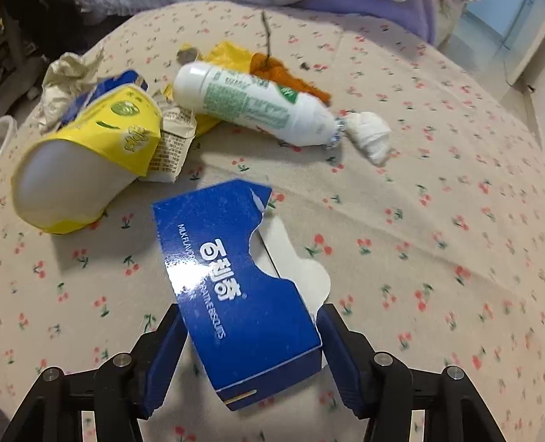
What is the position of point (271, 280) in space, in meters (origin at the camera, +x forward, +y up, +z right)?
(0.113, -0.026, 0.000)

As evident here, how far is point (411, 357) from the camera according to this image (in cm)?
13.9

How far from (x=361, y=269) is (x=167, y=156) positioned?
0.149 m

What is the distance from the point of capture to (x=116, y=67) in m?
0.241

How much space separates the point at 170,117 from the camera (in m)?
0.172

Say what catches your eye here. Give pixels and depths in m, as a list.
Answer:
- small white tissue wad [370, 135]: 0.199 m
- orange scrap [285, 76]: 0.202 m

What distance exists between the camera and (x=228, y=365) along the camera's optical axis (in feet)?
0.291

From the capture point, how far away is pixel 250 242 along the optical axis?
127mm

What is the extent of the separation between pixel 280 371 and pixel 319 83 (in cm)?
23.9

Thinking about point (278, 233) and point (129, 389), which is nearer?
point (129, 389)

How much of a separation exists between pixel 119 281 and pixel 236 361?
0.103 metres

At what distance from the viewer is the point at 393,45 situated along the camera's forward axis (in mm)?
269

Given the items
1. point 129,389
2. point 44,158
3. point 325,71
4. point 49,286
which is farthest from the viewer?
point 325,71

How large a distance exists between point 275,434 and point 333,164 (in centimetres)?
18.6

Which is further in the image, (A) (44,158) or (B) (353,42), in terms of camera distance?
(B) (353,42)

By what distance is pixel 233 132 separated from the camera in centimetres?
19.5

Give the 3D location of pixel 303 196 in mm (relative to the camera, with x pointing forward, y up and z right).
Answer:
(177, 17, 21)

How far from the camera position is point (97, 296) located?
5.49 inches
